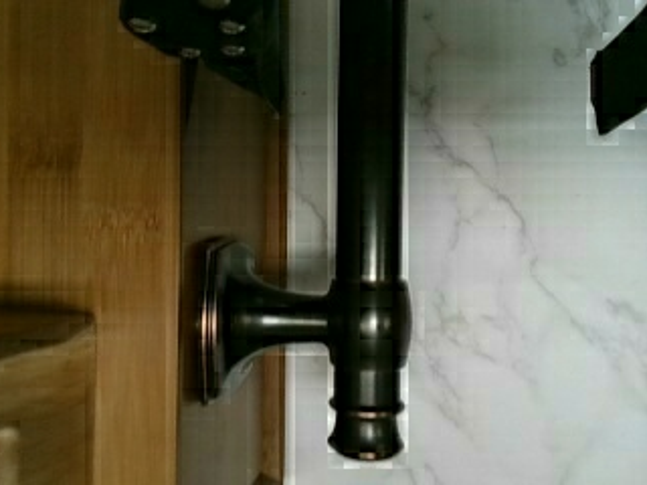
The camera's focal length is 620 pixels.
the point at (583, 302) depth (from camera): 10.4 inches
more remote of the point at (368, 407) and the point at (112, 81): the point at (368, 407)
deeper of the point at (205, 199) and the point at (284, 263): the point at (284, 263)
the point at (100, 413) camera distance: 6.4 inches
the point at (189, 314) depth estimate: 6.7 inches
